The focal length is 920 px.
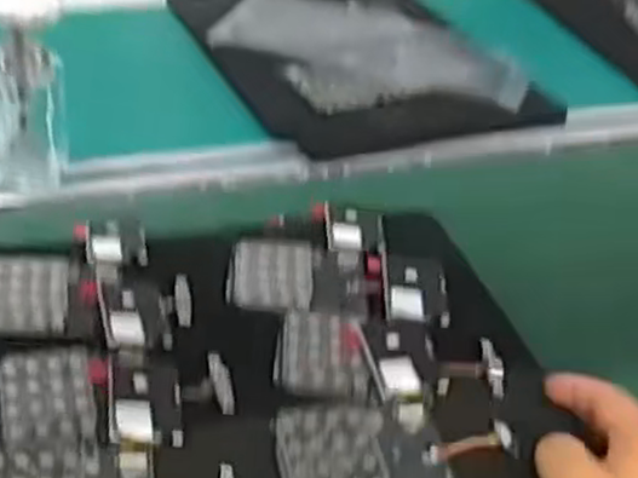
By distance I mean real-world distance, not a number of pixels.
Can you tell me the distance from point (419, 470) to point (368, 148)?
0.352 m

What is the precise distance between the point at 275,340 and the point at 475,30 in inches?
23.73

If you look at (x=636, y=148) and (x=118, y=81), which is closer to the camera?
(x=636, y=148)

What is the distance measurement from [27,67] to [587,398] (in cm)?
41.2

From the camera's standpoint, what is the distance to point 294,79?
2.572 ft

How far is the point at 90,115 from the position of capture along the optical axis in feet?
3.705

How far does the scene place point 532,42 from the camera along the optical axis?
3.190 feet

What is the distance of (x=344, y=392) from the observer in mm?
481

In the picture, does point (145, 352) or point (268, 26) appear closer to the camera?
point (145, 352)

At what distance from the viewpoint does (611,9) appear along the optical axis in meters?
0.979

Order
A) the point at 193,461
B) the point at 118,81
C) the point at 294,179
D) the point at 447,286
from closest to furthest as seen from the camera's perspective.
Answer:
the point at 193,461 → the point at 447,286 → the point at 294,179 → the point at 118,81

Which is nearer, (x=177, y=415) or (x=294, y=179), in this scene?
(x=177, y=415)

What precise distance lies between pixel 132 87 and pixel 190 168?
466mm

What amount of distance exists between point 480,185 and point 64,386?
1.367ft

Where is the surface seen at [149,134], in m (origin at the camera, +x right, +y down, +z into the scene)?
(-0.212, -0.130, 1.138)

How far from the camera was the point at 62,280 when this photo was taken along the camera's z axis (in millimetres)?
521

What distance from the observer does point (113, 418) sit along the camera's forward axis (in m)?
0.449

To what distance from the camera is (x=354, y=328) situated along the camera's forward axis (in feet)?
1.677

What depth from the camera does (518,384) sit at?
501 mm

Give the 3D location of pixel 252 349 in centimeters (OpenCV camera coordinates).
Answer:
(-3.6, 5.9, 49.9)

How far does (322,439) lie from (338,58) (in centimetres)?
43.3

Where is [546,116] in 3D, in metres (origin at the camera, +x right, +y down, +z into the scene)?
(0.189, -0.103, 0.788)

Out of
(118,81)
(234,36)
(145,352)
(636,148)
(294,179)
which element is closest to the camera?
(145,352)
